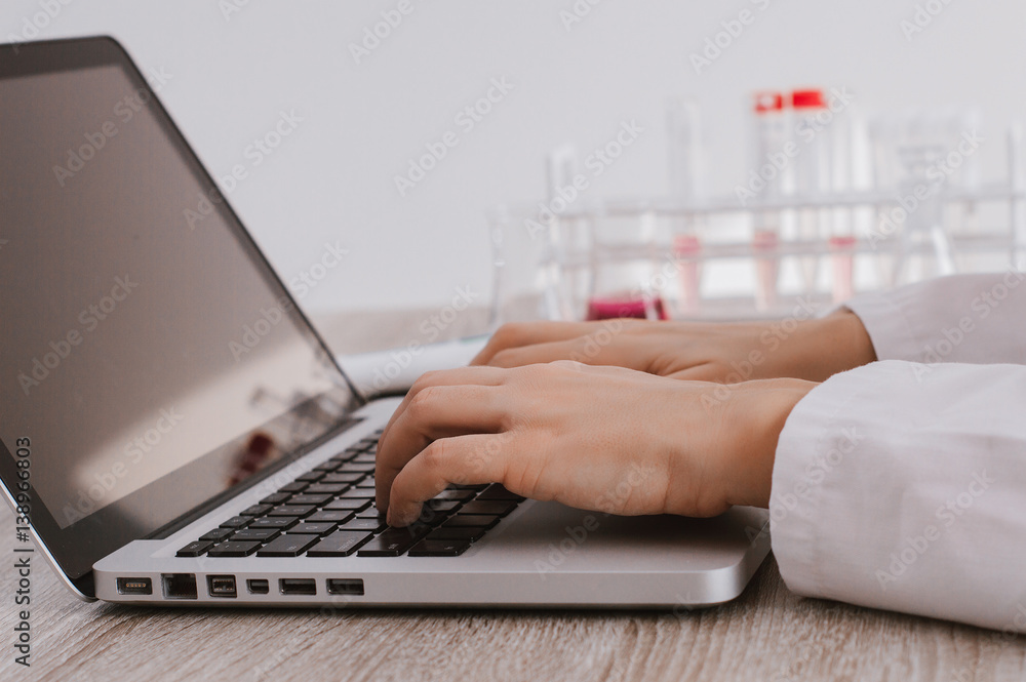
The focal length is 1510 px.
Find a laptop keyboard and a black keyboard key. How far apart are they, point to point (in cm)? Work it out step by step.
Laptop keyboard: at (352, 517), depth ≈ 53.0 cm
Black keyboard key: at (392, 542), depth ≈ 49.5 cm
Difference across the image ≈ 1.7 cm
Depth difference = 53.0 − 49.5 = 3.5 cm
Distance = √(difference across the image² + depth difference²) = √(1.7² + 3.5²) = 3.9 cm
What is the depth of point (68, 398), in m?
0.544
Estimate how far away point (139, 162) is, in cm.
65.2
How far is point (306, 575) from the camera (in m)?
0.478
